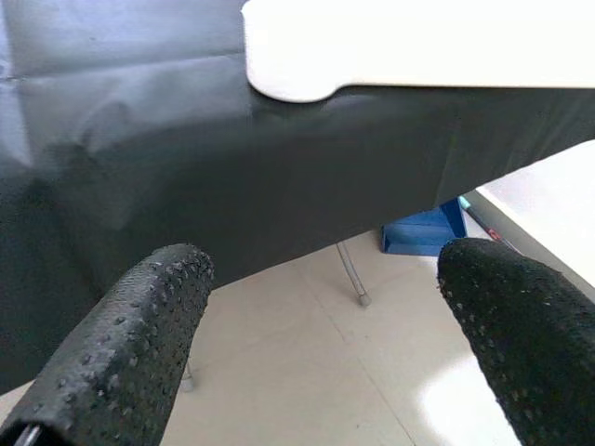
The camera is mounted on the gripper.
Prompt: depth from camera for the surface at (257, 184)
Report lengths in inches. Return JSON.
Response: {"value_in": 9.6}

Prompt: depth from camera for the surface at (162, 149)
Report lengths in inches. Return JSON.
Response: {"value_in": 8.1}

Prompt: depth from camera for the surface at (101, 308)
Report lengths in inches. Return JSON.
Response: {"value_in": 2.6}

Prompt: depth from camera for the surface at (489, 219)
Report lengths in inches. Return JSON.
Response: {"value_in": 45.2}

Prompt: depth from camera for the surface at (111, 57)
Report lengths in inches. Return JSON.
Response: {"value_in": 9.9}

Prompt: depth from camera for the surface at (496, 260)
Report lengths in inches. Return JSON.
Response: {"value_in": 3.2}

